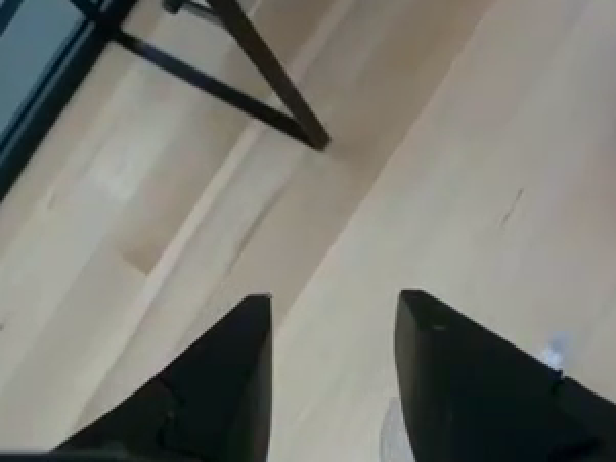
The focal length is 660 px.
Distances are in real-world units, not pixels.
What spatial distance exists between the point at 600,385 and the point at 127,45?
38.2 cm

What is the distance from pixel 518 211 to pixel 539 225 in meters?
0.01

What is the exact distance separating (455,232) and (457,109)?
0.245ft

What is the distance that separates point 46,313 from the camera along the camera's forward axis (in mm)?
447

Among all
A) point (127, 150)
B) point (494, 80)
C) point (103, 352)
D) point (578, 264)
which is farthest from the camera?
point (127, 150)

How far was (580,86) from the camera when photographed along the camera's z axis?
1.239ft

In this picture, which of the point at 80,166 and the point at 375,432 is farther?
the point at 80,166

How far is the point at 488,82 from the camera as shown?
394mm

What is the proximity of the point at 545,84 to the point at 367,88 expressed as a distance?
0.339 feet

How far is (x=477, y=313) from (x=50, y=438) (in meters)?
0.28

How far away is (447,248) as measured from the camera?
14.85 inches

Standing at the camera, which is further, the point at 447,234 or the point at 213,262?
the point at 213,262

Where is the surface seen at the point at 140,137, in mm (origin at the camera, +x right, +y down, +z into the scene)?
(-120, -66, 461)

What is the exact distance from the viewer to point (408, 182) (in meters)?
0.39

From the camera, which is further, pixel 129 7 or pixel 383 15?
pixel 129 7

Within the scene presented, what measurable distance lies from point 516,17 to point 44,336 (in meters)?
0.37

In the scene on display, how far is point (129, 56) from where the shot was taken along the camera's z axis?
1.585 ft

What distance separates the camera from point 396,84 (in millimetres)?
412

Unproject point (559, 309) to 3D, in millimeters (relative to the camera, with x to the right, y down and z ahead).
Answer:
(129, 40, 352)

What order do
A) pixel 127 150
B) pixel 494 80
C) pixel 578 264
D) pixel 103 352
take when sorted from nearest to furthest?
pixel 578 264 < pixel 494 80 < pixel 103 352 < pixel 127 150

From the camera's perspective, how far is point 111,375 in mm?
421

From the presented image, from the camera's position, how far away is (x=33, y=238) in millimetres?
467

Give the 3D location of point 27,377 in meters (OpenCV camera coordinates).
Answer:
(-0.191, 0.099, 0.438)
